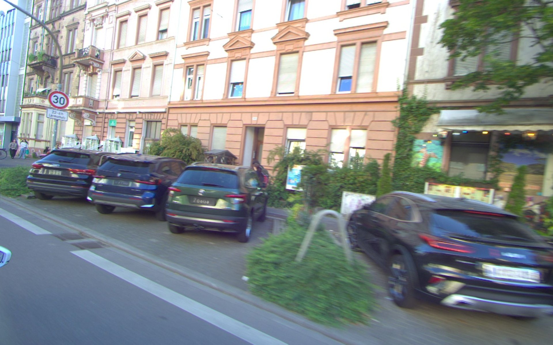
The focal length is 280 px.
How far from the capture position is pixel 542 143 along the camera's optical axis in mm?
8949

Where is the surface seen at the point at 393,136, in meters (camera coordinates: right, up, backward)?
(4.55, 1.68, -11.23)

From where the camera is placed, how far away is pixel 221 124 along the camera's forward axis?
15.9 meters

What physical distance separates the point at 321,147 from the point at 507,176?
6.66 metres

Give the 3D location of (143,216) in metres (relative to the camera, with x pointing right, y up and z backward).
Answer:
(-3.67, -0.96, -7.76)

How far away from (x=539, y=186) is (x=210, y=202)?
400 inches

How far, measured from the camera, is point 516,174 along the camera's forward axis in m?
9.25

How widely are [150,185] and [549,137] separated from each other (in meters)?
11.8

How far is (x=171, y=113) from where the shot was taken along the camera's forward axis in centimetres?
1817

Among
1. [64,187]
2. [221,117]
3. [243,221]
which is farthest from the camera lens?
[221,117]

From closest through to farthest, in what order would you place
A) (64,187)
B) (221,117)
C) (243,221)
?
(243,221)
(64,187)
(221,117)

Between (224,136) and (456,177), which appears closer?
(456,177)

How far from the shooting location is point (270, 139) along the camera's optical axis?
46.6 feet

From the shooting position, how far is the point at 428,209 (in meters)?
3.87

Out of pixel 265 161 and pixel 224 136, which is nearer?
pixel 265 161

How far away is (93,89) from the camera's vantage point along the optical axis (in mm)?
23474

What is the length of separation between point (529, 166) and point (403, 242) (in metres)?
8.36

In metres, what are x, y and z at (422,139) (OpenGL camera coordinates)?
(5.45, 1.47, -10.73)

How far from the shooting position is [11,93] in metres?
33.6

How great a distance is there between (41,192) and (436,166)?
12652mm

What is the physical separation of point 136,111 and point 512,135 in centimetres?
2076

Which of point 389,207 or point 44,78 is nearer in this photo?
point 389,207

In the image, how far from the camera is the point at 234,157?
15.0 m
